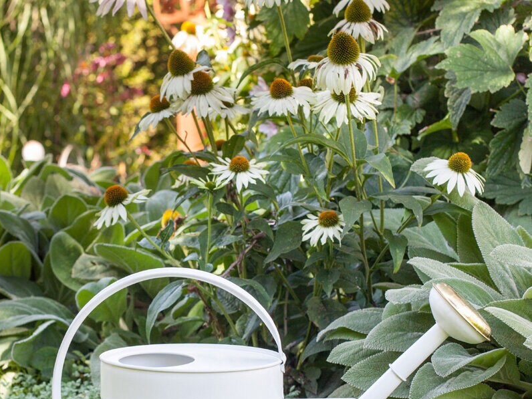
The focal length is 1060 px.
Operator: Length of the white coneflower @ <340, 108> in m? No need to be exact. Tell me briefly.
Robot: Around 0.1 metres, longest side.
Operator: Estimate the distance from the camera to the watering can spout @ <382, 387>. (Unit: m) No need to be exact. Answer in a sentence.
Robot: That's 1.4 metres.
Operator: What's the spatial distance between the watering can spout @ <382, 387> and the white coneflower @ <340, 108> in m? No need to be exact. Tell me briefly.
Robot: Somewhere around 0.4 metres.
